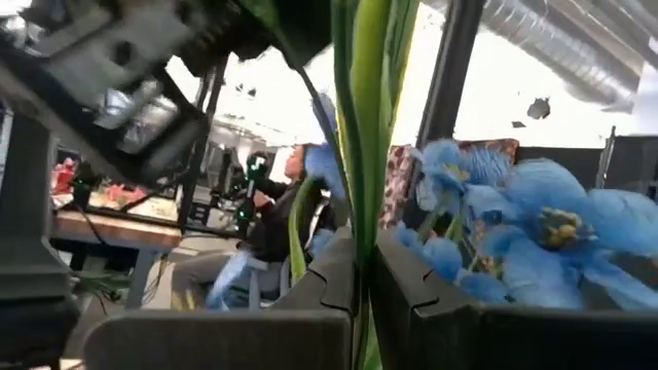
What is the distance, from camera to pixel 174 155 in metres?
0.099

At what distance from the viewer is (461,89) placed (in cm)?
39.1

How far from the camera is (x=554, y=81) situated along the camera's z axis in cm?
313.5

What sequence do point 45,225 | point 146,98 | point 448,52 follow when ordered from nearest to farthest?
point 146,98
point 45,225
point 448,52

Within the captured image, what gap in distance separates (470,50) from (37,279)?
47.9 cm

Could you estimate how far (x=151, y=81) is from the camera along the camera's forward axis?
9.2cm

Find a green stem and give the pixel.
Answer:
(359,154)

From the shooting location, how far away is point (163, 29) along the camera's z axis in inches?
3.62

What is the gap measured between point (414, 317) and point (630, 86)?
13.122 ft

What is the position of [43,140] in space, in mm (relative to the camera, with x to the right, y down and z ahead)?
(-285, -47, 326)

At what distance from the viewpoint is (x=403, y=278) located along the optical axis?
0.071 metres

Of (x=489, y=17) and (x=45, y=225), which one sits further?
(x=489, y=17)

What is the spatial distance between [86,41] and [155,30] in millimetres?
17

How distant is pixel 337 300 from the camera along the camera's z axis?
2.42 inches

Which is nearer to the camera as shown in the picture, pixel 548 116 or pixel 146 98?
pixel 146 98

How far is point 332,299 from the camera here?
0.062m

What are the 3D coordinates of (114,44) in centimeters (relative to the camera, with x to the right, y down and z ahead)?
(-5.5, -3.7, 8.4)
